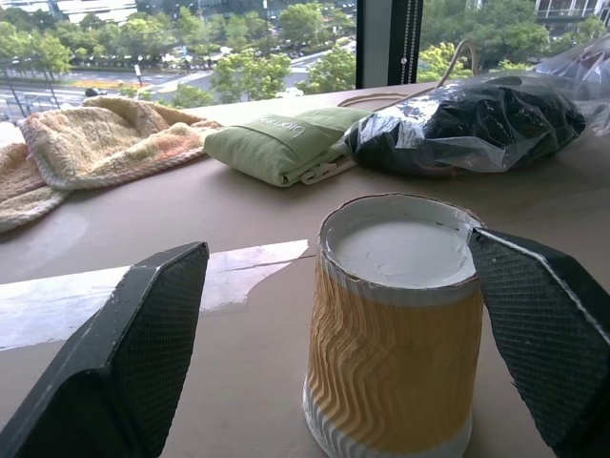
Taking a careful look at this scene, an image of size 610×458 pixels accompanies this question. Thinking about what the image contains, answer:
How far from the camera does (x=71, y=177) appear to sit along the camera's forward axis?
1.096 feet

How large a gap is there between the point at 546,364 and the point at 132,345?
0.245 ft

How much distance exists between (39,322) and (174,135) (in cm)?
25.4

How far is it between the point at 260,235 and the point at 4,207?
0.722 ft

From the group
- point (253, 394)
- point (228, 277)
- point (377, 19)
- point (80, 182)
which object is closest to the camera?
point (253, 394)

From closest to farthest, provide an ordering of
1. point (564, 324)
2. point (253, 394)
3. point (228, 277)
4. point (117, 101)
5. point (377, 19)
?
point (564, 324), point (253, 394), point (228, 277), point (117, 101), point (377, 19)

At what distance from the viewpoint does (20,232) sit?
298 millimetres

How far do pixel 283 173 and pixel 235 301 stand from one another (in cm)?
13.8

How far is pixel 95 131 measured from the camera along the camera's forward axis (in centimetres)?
40.4

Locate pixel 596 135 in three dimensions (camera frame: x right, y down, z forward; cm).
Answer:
(30.6, -10.1, 39.2)

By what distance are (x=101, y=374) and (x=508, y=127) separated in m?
0.333

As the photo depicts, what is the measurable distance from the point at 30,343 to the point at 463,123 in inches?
12.86

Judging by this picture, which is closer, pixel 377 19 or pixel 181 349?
pixel 181 349

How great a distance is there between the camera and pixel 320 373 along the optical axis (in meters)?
0.136

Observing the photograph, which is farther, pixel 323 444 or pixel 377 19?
pixel 377 19

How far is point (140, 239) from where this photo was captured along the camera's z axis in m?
0.280

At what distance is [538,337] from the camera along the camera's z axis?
7.2 centimetres

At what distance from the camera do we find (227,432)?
156 mm

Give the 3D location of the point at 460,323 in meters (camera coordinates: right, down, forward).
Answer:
(0.046, 0.028, 0.112)

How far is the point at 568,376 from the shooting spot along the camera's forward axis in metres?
0.064

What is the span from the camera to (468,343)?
0.388 ft

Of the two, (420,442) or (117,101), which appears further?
(117,101)

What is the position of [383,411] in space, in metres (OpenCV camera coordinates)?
(0.026, 0.059, 0.122)
